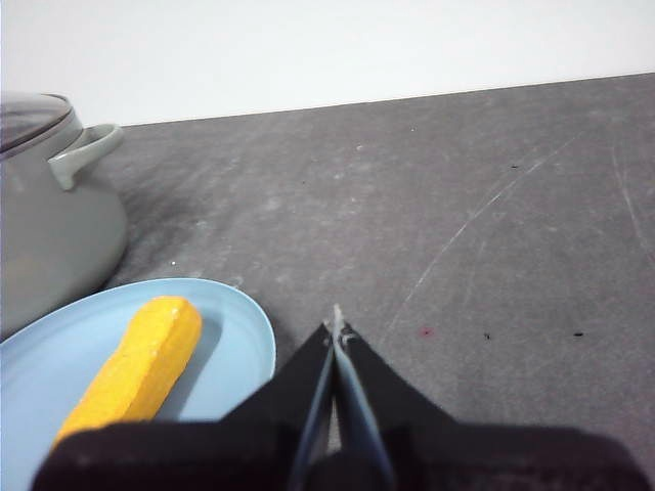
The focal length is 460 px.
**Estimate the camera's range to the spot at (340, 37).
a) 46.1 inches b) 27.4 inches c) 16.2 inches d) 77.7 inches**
b

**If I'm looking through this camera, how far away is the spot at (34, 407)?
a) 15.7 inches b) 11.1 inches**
b

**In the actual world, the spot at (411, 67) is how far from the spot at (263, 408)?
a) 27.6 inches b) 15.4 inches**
a

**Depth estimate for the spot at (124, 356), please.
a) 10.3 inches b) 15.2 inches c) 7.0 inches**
a

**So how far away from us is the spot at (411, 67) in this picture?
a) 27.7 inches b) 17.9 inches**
a

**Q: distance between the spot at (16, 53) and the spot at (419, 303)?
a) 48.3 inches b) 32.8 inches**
b

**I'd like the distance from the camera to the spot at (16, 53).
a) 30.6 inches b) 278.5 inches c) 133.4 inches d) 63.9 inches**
a

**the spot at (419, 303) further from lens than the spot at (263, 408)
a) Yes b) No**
a

